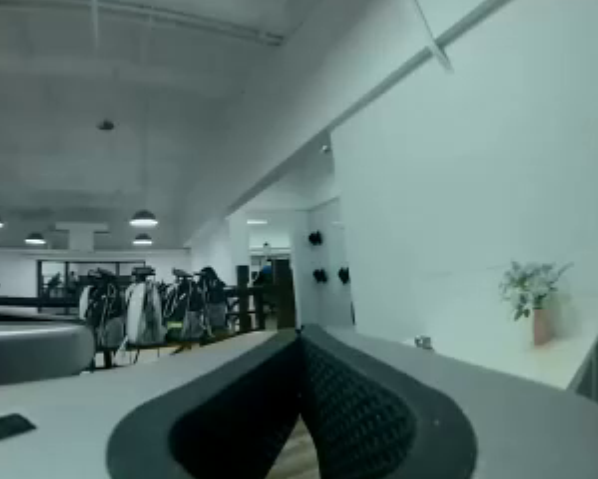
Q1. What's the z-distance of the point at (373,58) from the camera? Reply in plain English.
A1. The point at (373,58) is at a depth of 1.585 meters.

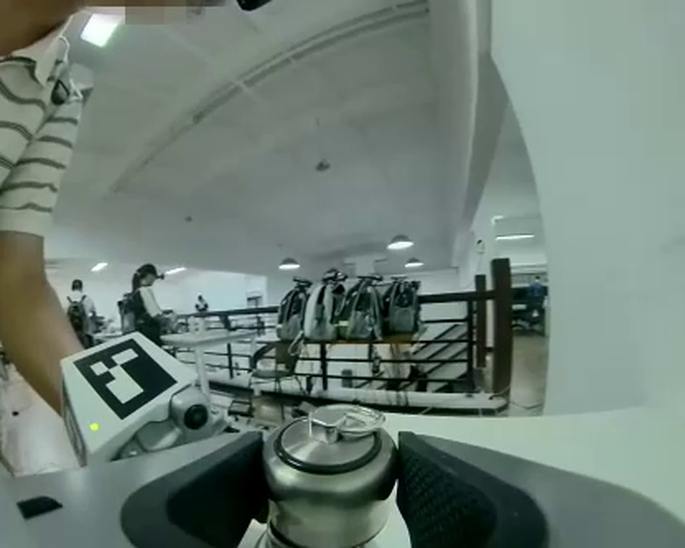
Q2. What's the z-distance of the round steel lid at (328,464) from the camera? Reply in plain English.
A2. The round steel lid at (328,464) is at a depth of 0.067 meters.

